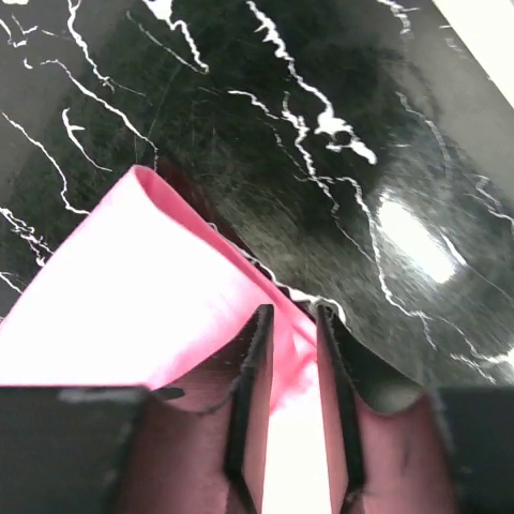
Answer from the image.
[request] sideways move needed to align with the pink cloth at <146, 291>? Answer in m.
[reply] I'd say 0.062 m left.
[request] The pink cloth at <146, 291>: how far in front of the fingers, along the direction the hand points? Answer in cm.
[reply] 2.2 cm ahead.
